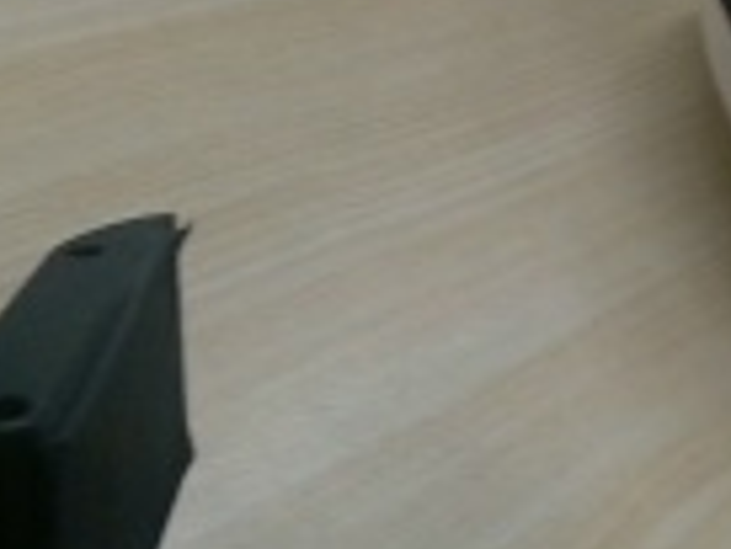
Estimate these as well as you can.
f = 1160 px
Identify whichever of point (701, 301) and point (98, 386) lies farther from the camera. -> point (701, 301)
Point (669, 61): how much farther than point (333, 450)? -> about 3.4 inches
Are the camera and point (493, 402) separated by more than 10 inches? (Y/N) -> N
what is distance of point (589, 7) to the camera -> about 9.4 inches
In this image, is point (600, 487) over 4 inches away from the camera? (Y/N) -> Y
